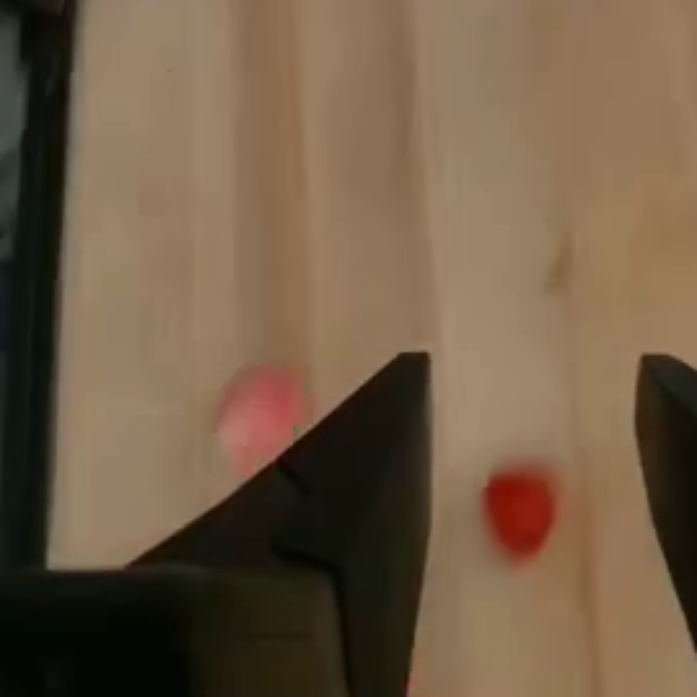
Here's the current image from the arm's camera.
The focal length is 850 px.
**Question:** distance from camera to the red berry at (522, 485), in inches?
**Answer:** 10.3 in

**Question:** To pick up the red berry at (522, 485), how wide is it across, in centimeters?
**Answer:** 2.1 cm

